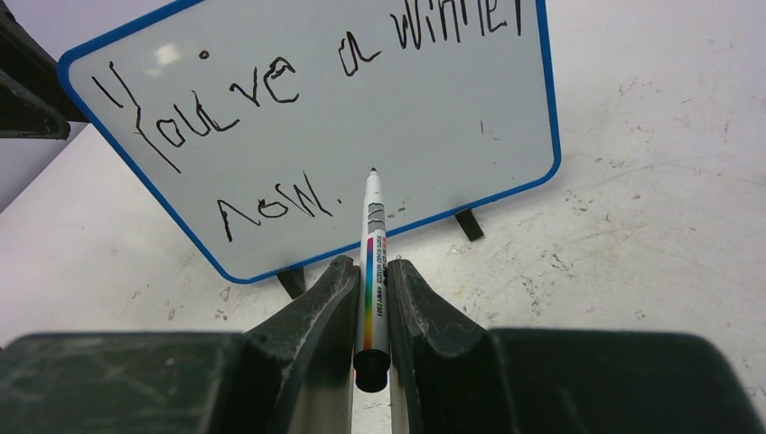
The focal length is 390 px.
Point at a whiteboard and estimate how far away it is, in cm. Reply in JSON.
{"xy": [251, 99], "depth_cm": 25.4}
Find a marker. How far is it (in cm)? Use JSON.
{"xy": [370, 345], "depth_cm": 10.7}
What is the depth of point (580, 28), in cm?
42.4
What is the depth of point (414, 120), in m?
0.268
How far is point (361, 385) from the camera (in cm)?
10.4
